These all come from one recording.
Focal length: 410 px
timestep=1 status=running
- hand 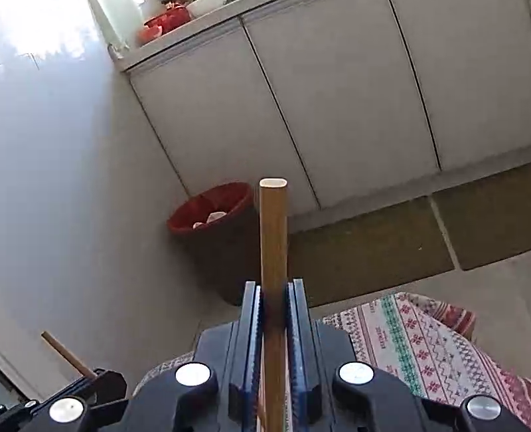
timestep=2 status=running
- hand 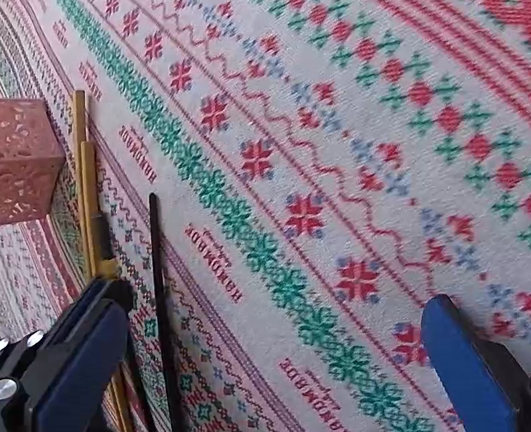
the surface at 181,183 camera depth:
0.18 m
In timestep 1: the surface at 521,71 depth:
0.96 m
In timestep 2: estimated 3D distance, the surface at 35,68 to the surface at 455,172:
0.33 m
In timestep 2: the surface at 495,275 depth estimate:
0.10 m
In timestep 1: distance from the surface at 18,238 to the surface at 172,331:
0.51 m
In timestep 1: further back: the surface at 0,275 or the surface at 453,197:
The surface at 453,197
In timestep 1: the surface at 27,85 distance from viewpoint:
0.76 m
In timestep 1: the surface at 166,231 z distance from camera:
1.17 m
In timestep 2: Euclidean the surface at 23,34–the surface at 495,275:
0.41 m
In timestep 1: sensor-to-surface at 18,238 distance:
0.67 m
